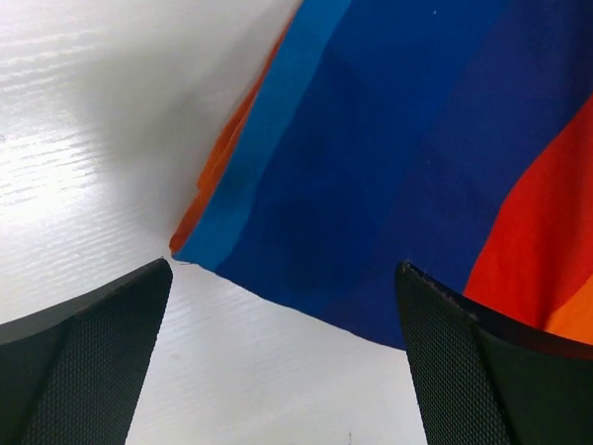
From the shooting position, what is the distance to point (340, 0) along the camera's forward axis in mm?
182

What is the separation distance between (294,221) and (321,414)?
160 mm

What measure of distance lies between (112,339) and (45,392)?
0.027m

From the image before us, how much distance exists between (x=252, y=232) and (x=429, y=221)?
11.1 centimetres

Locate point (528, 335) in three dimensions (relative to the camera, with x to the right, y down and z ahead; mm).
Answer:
(47, 23, 79)

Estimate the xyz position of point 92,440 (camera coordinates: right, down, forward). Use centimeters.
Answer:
(-4.9, 5.3, 9.3)

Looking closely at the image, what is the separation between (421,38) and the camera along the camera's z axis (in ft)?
0.651

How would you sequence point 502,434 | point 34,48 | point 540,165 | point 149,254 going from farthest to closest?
1. point 540,165
2. point 149,254
3. point 34,48
4. point 502,434

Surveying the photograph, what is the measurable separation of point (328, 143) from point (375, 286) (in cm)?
9.5

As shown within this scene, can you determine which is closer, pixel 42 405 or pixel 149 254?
pixel 42 405

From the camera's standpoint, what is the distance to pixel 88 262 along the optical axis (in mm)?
197

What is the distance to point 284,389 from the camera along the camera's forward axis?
0.867 feet

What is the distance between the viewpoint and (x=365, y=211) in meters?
0.225

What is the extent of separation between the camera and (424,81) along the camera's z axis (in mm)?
208

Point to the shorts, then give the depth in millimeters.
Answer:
(404, 159), 221 millimeters

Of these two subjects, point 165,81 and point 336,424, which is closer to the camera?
point 165,81

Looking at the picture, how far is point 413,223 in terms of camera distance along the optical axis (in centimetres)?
23.8

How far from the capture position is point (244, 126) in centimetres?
18.9
